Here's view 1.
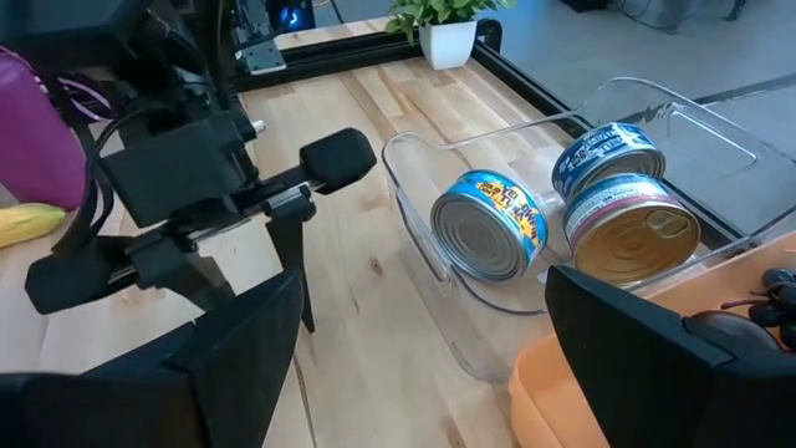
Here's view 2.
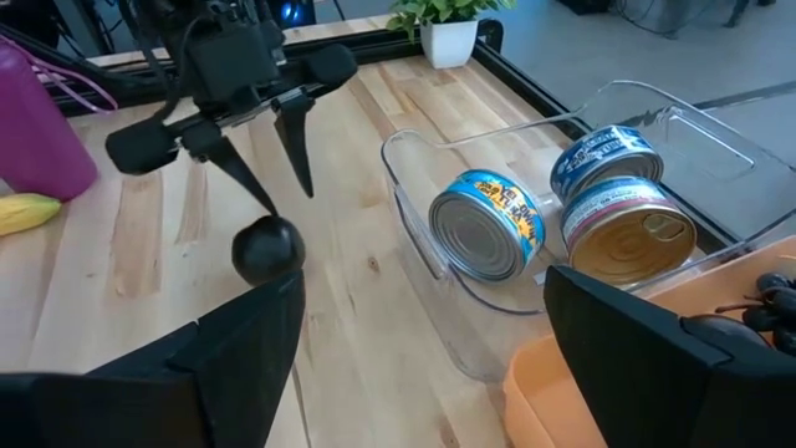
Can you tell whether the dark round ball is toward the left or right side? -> Left.
